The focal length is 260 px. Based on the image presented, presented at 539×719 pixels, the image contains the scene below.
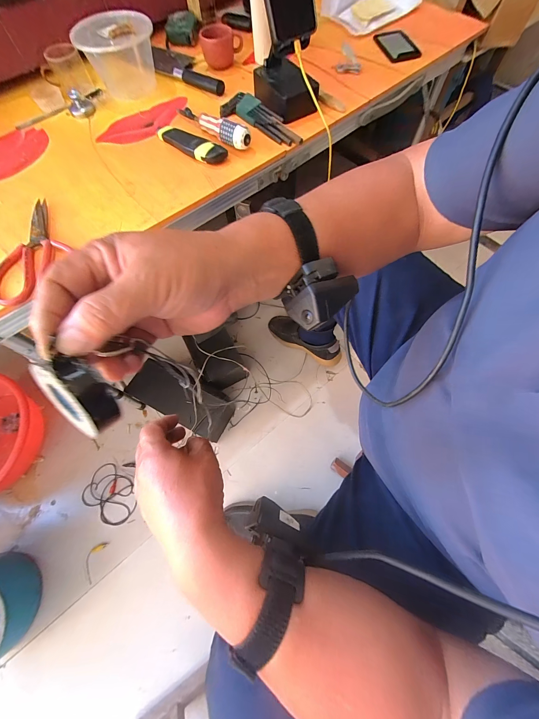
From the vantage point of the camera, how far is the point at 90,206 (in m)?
0.415

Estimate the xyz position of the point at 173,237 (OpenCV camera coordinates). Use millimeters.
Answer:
(-60, -76, 163)

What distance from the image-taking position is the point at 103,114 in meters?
0.516

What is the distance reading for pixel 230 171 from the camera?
456 millimetres

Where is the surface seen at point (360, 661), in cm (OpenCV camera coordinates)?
(6.2, 20.3, 17.7)

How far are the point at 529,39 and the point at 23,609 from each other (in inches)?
84.87

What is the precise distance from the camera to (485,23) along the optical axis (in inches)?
21.47

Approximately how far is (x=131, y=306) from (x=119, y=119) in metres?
0.604

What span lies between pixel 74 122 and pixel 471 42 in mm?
829

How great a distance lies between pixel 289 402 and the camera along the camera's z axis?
0.819 meters

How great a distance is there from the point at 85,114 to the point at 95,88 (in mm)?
88

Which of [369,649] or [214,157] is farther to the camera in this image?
[214,157]

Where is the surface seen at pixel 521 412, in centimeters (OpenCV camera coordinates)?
(15.1, 3.2, 15.7)

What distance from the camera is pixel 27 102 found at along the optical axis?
0.507 metres

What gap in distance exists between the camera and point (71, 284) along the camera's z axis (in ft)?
0.501

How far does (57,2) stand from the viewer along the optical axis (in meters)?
0.494

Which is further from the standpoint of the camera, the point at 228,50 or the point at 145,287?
the point at 228,50

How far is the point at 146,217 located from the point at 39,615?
3.001 ft

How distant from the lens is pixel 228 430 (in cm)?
79.3

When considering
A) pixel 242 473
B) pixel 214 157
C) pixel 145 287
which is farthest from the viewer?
pixel 242 473

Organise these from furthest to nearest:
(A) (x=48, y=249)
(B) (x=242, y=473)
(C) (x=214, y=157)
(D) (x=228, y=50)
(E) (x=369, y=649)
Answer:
(B) (x=242, y=473) → (D) (x=228, y=50) → (C) (x=214, y=157) → (A) (x=48, y=249) → (E) (x=369, y=649)

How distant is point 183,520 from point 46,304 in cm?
18.2

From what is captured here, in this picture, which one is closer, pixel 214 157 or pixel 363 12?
pixel 214 157
